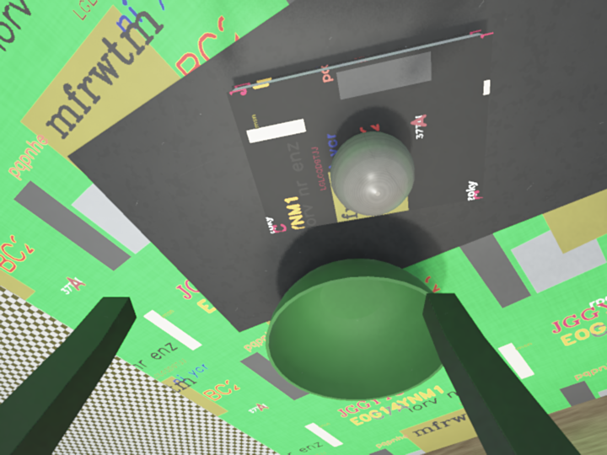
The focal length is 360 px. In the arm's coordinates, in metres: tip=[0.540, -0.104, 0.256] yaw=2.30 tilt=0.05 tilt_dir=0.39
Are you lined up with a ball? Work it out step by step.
Ball: at (372, 173)
Going straight down, the gripper lands at: (296, 146)
Offset right in the picture ~ 0.049 m
Offset up in the picture ~ 0.002 m
Picture right, in the arm's axes = (cos(yaw), sin(yaw)) = (cos(2.30), sin(2.30)) = (-0.666, 0.746)
Picture up, in the arm's axes = (-sin(yaw), cos(yaw)) = (-0.746, -0.666)
Move = offset right * picture right + offset up * picture up = 0.049 * (-0.666, 0.746) + 0.002 * (-0.746, -0.666) = (-0.034, 0.035) m
Goal = tip + move = (0.540, -0.104) + (-0.034, 0.035) = (0.506, -0.069) m
Length of the move = sqrt((-0.034)**2 + 0.035**2) = 0.049 m
Lined up (within 0.02 m)? 0.049 >= 0.02, so no
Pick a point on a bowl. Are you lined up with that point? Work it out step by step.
Bowl: at (353, 332)
Going straight down, the gripper lands at: (296, 146)
Offset right in the picture ~ 0.056 m
Offset up in the picture ~ -0.216 m
Picture right, in the arm's axes = (cos(yaw), sin(yaw)) = (cos(2.30), sin(2.30)) = (-0.666, 0.746)
Picture up, in the arm's axes = (-sin(yaw), cos(yaw)) = (-0.746, -0.666)
Move = offset right * picture right + offset up * picture up = 0.056 * (-0.666, 0.746) + (-0.216) * (-0.746, -0.666) = (0.124, 0.186) m
Goal = tip + move = (0.540, -0.104) + (0.124, 0.186) = (0.664, 0.082) m
Length of the move = sqrt(0.124**2 + 0.186**2) = 0.224 m
Lined up (within 0.02 m)? 0.224 >= 0.02, so no
